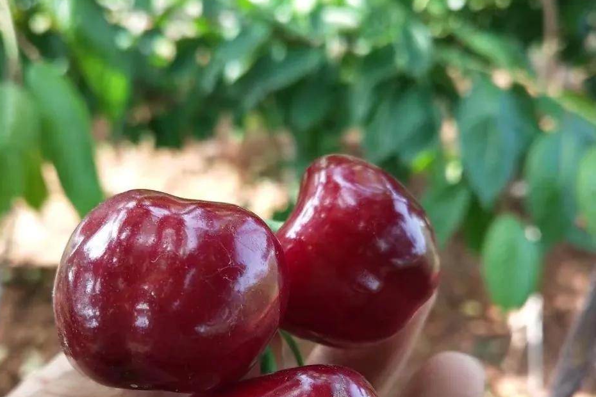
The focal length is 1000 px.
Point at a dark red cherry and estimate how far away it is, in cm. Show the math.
Position in the image: (168, 293)
Opposite edges: (53, 301), (284, 280)
Size in pixels = √((284 − 53)² + (301 − 280)²) = 232 px
True size ≈ 2.9 cm
Depth = focal length × true size / size in pixels = 1000 × 2.9 / 232 = 12.5 cm
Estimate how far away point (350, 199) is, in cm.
14.1
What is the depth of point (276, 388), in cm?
12.8
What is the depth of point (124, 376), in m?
0.127
